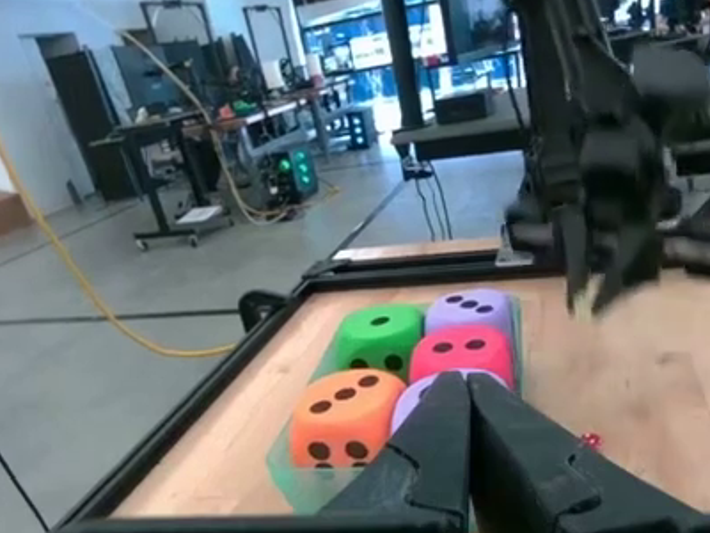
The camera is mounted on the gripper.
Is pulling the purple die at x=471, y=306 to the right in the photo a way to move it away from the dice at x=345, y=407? yes
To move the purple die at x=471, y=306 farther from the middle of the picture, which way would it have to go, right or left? right
